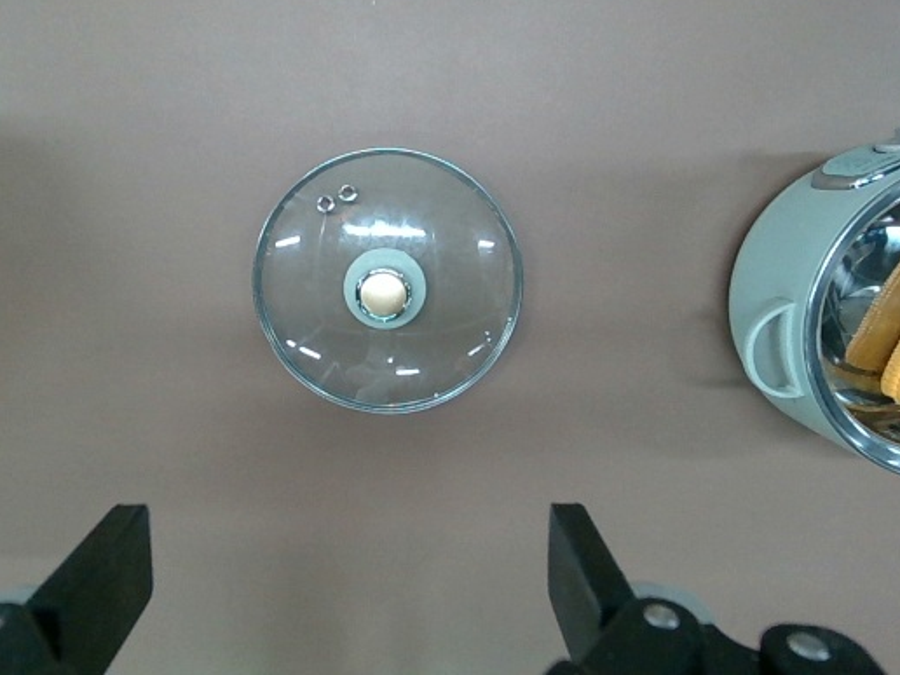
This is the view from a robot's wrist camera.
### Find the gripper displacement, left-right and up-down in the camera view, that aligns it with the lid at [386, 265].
0.003 m to the right; 0.025 m up

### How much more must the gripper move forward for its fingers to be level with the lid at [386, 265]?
approximately 0.411 m

